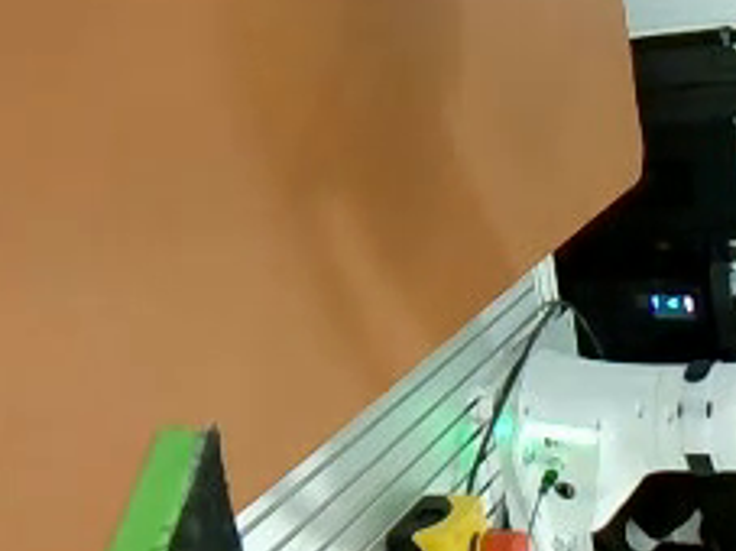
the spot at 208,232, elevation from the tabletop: 0.0 centimeters
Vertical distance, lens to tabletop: 39.7 centimeters
